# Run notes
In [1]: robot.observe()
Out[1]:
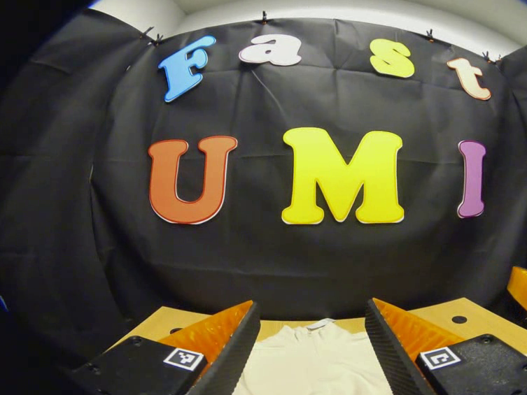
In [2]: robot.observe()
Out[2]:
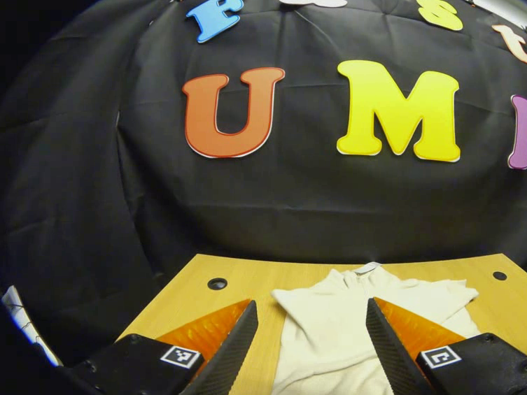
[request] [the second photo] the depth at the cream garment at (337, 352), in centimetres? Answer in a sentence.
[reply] Measured from the camera, the cream garment at (337, 352) is 27.1 cm away.
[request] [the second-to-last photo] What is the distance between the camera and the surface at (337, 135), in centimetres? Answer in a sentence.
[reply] The photo places the surface at (337, 135) at a depth of 57.5 cm.
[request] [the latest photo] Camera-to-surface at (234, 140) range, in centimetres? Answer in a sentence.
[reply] The distance from the camera to the surface at (234, 140) is 61.9 cm.
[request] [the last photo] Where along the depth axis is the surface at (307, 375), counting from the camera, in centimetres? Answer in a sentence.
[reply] The z-distance from the camera to the surface at (307, 375) is 23.5 cm.
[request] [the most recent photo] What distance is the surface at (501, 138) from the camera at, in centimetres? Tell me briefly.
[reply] The surface at (501, 138) is at a depth of 35.9 cm.
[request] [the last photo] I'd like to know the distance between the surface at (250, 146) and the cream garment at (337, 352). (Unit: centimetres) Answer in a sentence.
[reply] As the crow flies, the surface at (250, 146) to the cream garment at (337, 352) is 58.2 cm.
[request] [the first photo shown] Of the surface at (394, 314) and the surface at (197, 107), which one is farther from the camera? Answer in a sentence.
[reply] Checking the surface at (197, 107) against the surface at (394, 314), the farther from the camera turns out to be the surface at (197, 107).
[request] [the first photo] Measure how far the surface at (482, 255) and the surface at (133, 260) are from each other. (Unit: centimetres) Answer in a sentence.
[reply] The distance of the surface at (482, 255) from the surface at (133, 260) is about 123.7 cm.
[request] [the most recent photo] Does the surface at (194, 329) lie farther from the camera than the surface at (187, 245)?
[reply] no
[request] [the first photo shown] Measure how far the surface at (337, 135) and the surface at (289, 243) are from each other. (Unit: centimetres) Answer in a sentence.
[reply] The vector from the surface at (337, 135) to the surface at (289, 243) has a length of 36.4 cm.
